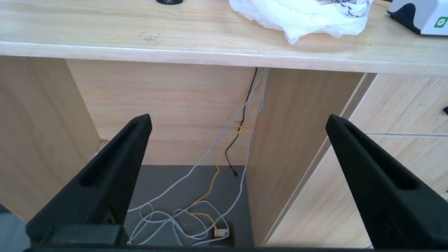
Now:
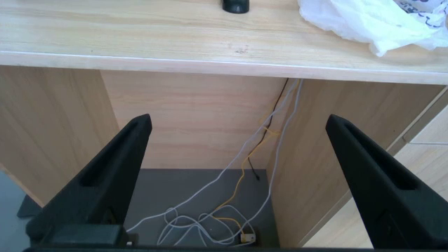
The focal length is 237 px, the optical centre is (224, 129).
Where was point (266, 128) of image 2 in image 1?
[239, 124]
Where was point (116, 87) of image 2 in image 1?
[85, 82]
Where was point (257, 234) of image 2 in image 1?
[231, 229]
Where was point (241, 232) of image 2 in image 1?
[214, 227]
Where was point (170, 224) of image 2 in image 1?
[144, 220]
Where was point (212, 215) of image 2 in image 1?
[187, 210]
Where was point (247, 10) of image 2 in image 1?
[180, 2]
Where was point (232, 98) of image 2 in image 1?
[202, 93]
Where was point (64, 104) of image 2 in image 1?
[20, 97]
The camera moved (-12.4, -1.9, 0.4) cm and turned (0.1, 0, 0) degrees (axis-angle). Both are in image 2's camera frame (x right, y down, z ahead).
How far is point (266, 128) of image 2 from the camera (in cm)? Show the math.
In image 1: (239, 124)
Lens distortion: small
Without the rotation = (239, 124) rotated by (-0.1, 0, 0) degrees = (239, 124)
Parallax in x = 239 − 266 = -27 px
Pixels from centre = 239 − 224 = 15 px
Depth = (focal length × move right − pixels from centre × move ahead) / parallax = (237 × (-12.4) − 15 × 0.4) / (-27) = (-2938.8 − 6) / (-27) = -2944.8 / (-27) = 109.1 cm
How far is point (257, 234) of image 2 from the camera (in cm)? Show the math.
In image 1: (231, 229)
Lens distortion: small
Without the rotation = (231, 229) rotated by (-0.1, 0, 0) degrees = (231, 229)
Parallax in x = 231 − 257 = -26 px
Pixels from centre = 231 − 224 = 7 px
Depth = (focal length × move right − pixels from centre × move ahead) / parallax = (237 × (-12.4) − 7 × 0.4) / (-26) = (-2938.8 − 2.8) / (-26) = -2941.6 / (-26) = 113.1 cm
